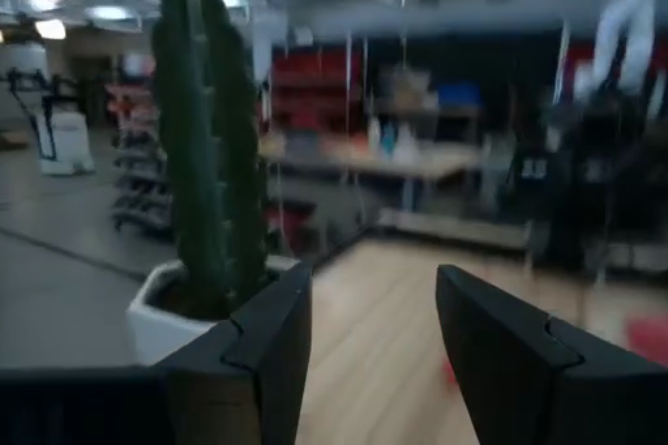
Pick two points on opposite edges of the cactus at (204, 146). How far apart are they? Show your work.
Real span ~ 6.1 cm
Edges: (166, 151), (256, 140)
Span in the image = sqrt((256 - 166)**2 + (151 - 140)**2) = 91 px
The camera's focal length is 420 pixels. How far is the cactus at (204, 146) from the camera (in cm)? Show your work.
Distance = focal length * real span / span in the image = 420 * 6.1 / 91 = 28.2 cm
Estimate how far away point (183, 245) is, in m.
0.31
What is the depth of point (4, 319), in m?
2.13
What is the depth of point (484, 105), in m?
3.36
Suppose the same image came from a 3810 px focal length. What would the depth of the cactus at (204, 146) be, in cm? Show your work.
Distance = focal length * real span / span in the image = 3810 * 6.1 / 91 = 255.4 cm
